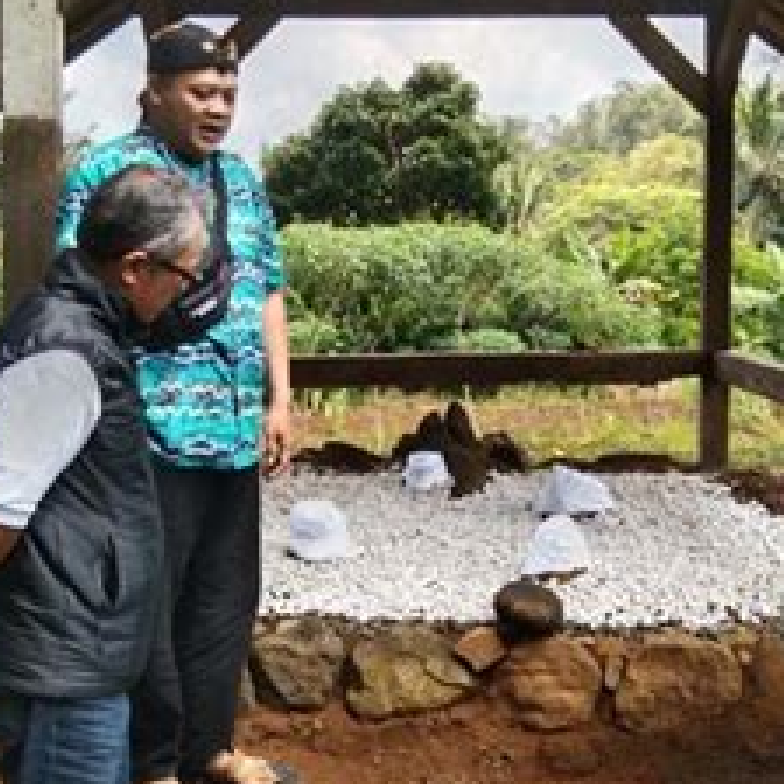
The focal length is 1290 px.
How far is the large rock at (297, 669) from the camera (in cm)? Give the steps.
Edges: (248, 663), (344, 663)
Real span ≈ 27.0 cm
Span in pixels = 344 - 248 = 96 px
Depth = focal length * real span / span in pixels = 1290 * 27.0 / 96 = 362.8 cm
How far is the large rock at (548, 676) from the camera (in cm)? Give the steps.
Edges: (493, 682), (603, 682)
Real span ≈ 30.7 cm
Span in pixels = 603 - 493 = 110 px
Depth = focal length * real span / span in pixels = 1290 * 30.7 / 110 = 360.0 cm
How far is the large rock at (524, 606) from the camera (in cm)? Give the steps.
Edges: (492, 610), (564, 610)
Real span ≈ 20.6 cm
Span in pixels = 564 - 492 = 72 px
Depth = focal length * real span / span in pixels = 1290 * 20.6 / 72 = 369.1 cm
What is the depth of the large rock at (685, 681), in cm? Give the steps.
Edges: (612, 688), (743, 688)
Real span ≈ 36.7 cm
Span in pixels = 743 - 612 = 131 px
Depth = focal length * real span / span in pixels = 1290 * 36.7 / 131 = 361.4 cm
